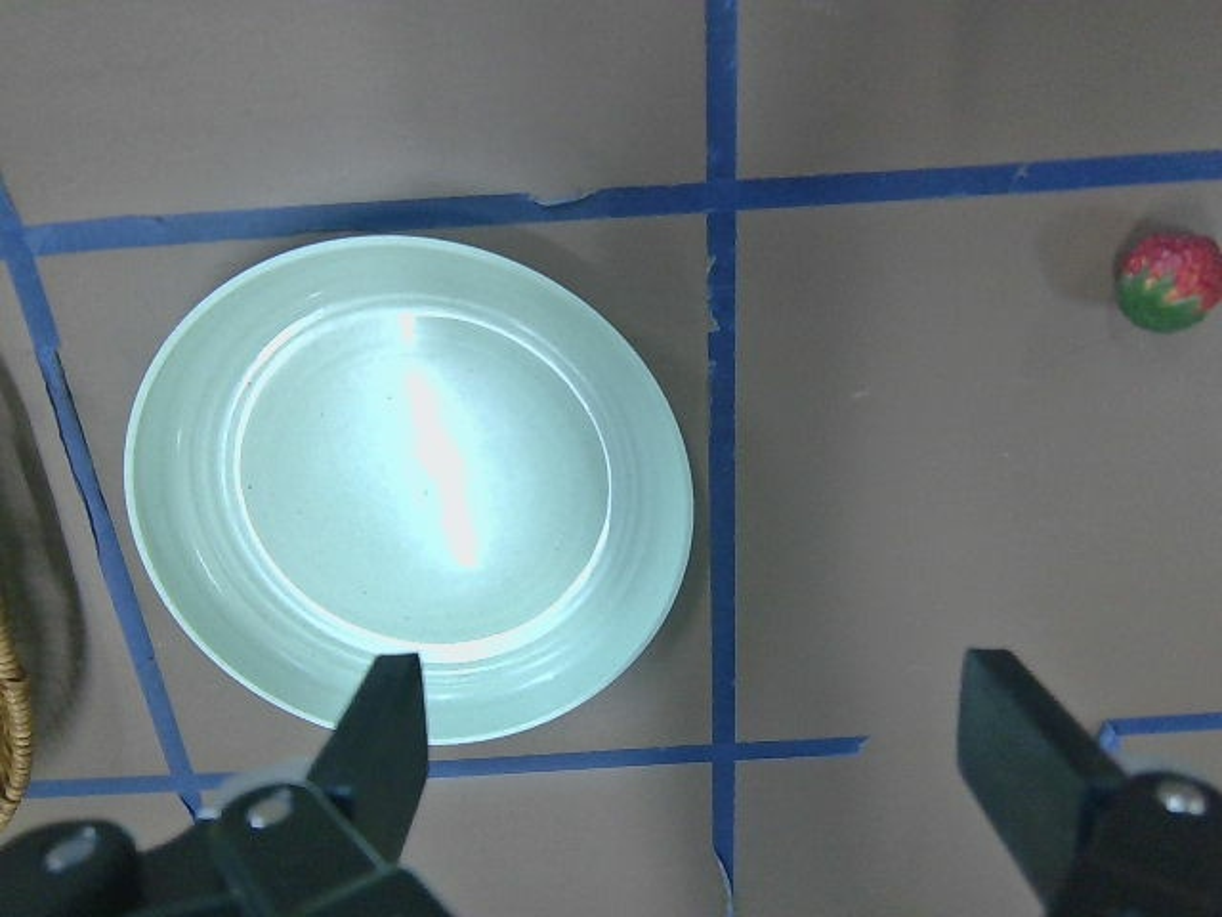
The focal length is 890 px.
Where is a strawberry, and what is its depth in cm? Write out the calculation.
Position in the image: (1169, 281)
Endpoints: (1168, 232), (1168, 331)
Span in pixels = 331 - 232 = 99 px
Actual span: about 3.2 cm
Distance = focal length * actual span / span in pixels = 890 * 3.2 / 99 = 28.8 cm
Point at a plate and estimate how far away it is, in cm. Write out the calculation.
Position in the image: (650, 554)
Endpoints: (127, 438), (692, 536)
Span in pixels = sqrt((692 - 127)^2 + (536 - 438)^2) = 573 px
Actual span: about 19.4 cm
Distance = focal length * actual span / span in pixels = 890 * 19.4 / 573 = 30.1 cm
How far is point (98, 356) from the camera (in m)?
0.313
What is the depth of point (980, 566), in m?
0.355
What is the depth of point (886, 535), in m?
0.348
